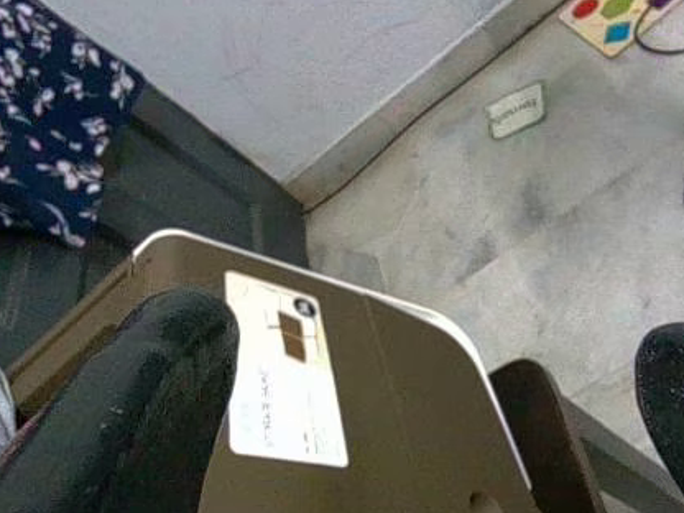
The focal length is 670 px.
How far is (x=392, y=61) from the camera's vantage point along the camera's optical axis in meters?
1.347

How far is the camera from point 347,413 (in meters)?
0.296

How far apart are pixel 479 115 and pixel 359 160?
11.43 inches

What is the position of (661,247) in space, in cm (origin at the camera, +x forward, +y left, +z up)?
(91.6, -45.5, 1.3)

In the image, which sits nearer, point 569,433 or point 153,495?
point 153,495

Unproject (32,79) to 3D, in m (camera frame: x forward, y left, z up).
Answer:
(0.987, 0.434, 0.246)

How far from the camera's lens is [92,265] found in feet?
3.126

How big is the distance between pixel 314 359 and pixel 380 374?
0.125 feet

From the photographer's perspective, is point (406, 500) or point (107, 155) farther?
point (107, 155)

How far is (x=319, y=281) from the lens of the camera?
0.356 m

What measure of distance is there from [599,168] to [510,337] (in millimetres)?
311

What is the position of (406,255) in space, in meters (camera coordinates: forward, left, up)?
(1.252, -0.122, 0.000)

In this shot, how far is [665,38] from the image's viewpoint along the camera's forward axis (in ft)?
3.539

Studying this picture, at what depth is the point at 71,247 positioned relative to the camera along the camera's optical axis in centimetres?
90.1

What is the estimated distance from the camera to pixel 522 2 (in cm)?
128.0

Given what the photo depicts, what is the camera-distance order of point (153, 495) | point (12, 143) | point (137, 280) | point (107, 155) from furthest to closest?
point (107, 155)
point (12, 143)
point (137, 280)
point (153, 495)

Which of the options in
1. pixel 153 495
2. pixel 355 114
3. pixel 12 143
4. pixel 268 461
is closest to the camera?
pixel 153 495

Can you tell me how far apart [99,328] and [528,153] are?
0.979 m

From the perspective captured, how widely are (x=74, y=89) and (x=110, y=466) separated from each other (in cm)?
106.4

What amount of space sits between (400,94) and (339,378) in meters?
1.143

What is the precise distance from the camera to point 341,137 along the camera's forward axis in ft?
4.752

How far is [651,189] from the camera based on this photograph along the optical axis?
96.8 centimetres

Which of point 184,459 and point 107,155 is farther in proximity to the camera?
point 107,155
